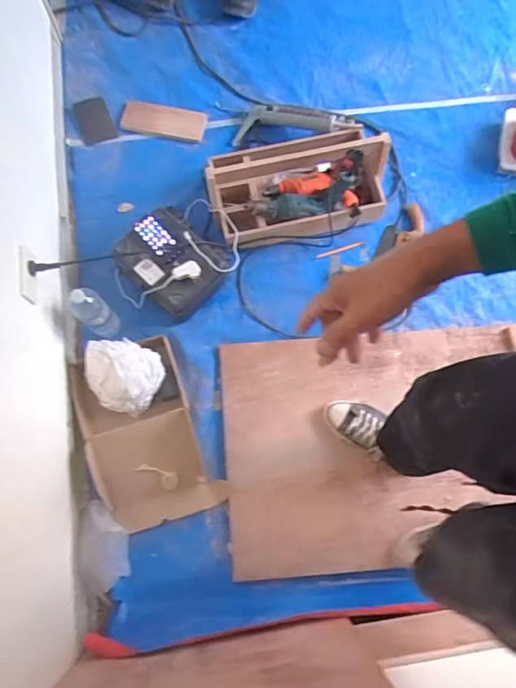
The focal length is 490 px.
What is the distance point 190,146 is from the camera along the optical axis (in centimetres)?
150.0

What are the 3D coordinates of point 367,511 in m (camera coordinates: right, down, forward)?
(0.275, 0.420, 1.220)

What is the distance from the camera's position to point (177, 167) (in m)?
1.506

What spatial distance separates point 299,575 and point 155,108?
4.544ft

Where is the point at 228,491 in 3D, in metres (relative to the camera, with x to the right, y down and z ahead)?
(-0.075, 0.372, 1.221)

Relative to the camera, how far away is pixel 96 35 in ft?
5.020

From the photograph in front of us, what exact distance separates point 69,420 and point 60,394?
0.237 ft

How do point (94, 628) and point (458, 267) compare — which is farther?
point (94, 628)

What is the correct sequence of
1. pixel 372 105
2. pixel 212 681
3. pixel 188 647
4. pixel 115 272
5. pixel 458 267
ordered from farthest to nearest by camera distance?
pixel 372 105, pixel 115 272, pixel 188 647, pixel 212 681, pixel 458 267

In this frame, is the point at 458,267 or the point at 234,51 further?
the point at 234,51

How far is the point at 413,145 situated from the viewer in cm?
154.0

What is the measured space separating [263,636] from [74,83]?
62.23 inches

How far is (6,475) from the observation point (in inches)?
43.62

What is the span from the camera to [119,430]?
1.215 metres

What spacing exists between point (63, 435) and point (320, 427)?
2.107ft

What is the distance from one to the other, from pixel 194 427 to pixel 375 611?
0.602 metres

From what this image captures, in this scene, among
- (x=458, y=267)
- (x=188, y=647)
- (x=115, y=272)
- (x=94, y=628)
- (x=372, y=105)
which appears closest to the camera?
(x=458, y=267)

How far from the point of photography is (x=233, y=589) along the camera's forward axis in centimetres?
117.4

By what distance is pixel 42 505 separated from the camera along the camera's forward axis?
1.126 metres

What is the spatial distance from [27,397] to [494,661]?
1173 millimetres

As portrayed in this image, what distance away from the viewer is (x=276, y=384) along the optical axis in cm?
130.9

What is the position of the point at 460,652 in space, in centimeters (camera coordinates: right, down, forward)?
(42.0, 64.1, 100.8)

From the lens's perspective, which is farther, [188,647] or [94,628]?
[94,628]
